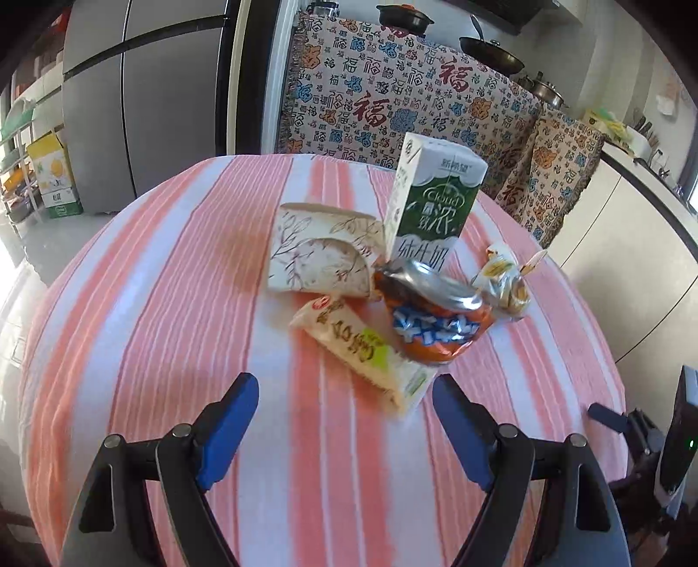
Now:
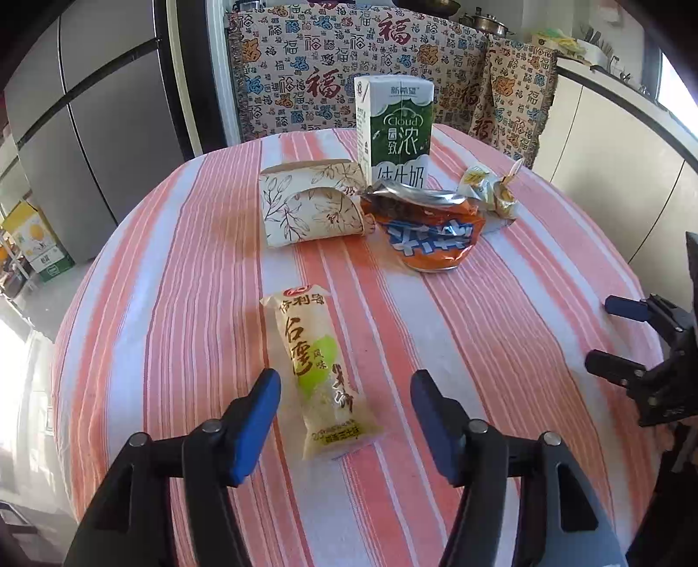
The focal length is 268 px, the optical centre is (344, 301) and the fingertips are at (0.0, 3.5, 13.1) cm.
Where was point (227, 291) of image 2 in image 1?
[216, 323]
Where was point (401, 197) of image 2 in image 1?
[416, 289]
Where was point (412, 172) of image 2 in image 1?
[436, 251]
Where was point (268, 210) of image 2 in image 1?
[278, 248]
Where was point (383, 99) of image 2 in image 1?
[430, 170]
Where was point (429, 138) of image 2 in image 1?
[464, 220]
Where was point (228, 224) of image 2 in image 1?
[234, 246]
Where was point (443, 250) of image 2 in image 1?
[442, 343]
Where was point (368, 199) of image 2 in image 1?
[383, 276]
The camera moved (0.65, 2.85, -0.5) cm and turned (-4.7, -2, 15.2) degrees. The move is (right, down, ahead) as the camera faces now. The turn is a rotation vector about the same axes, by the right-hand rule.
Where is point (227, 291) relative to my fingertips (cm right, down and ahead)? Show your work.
Match in image 1: (216, 323)
Lens distortion: too large to triangulate
Depth ≈ 16.9 cm
Right of the camera ≈ -7.9 cm
Down from the camera ≈ -0.7 cm
From the fingertips = (right, down, depth) − fingertips = (-7.9, -0.7, 16.9) − (0.0, 3.5, 13.1) = (-7.9, -4.2, 3.8) cm
Between the fingers? no
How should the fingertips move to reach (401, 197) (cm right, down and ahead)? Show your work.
Match in image 1: (416, 289)
Lens distortion: too large to triangulate
Depth ≈ 14.6 cm
Right of the camera ≈ 3.3 cm
Down from the camera ≈ -6.1 cm
From the fingertips = (right, down, depth) − fingertips = (3.3, -6.1, 14.6) − (0.0, 3.5, 13.1) = (3.3, -9.6, 1.5) cm
Between the fingers? no
